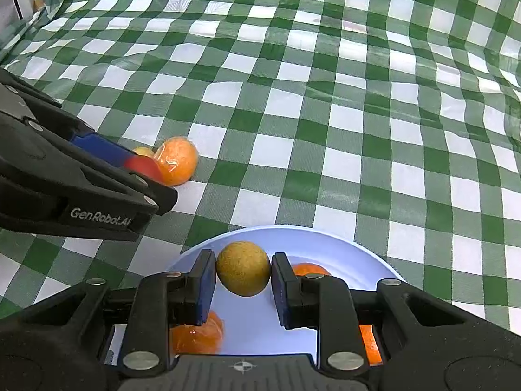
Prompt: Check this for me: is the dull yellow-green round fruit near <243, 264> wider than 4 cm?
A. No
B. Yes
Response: A

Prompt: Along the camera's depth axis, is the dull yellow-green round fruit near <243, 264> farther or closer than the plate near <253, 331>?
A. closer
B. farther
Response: A

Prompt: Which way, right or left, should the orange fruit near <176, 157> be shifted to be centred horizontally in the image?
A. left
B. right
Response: B

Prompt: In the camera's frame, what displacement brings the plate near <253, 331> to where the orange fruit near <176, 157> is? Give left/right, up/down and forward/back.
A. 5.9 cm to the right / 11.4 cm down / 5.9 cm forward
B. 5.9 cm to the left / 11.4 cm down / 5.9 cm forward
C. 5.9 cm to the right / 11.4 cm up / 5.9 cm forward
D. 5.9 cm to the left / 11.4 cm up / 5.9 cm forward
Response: D

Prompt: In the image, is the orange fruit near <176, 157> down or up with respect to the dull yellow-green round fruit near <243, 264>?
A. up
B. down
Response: A

